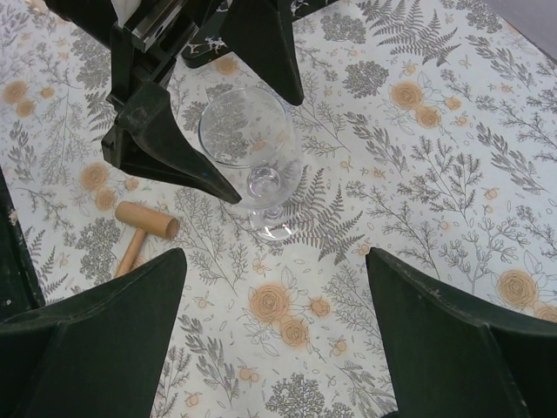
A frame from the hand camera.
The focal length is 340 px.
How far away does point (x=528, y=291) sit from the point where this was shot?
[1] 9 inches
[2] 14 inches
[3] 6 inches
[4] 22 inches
2
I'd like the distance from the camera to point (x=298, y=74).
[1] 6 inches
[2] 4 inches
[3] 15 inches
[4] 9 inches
4
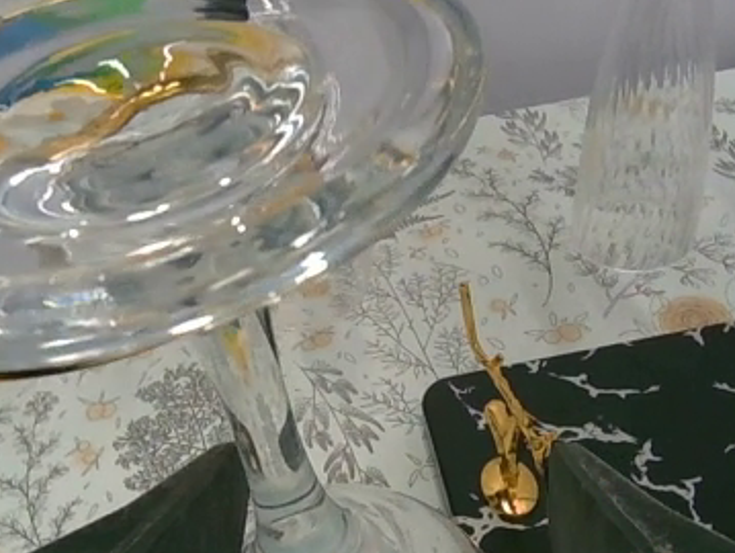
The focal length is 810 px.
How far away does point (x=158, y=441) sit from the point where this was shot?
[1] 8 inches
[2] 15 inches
2
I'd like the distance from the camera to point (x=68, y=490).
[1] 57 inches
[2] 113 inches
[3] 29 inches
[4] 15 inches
4
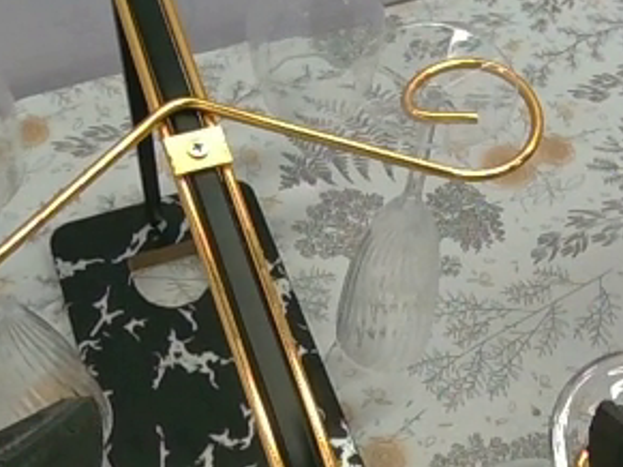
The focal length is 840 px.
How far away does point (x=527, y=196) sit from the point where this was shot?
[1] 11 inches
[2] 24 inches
2
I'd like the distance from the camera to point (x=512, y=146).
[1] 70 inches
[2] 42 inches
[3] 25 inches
3
